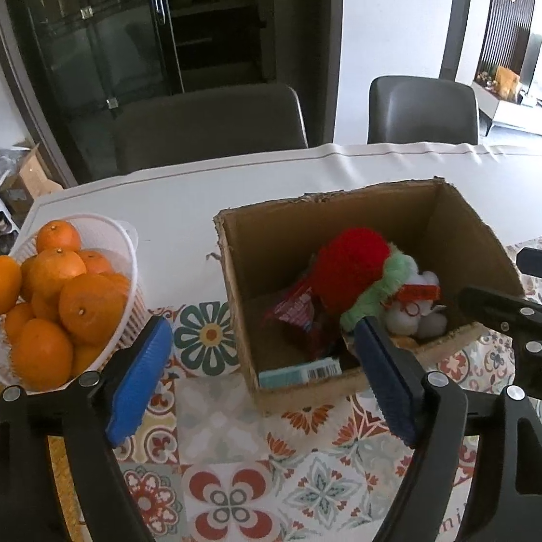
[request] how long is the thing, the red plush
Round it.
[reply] About 7cm.
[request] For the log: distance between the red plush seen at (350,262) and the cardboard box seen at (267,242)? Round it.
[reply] About 8cm.
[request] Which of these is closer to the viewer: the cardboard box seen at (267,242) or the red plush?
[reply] The red plush.
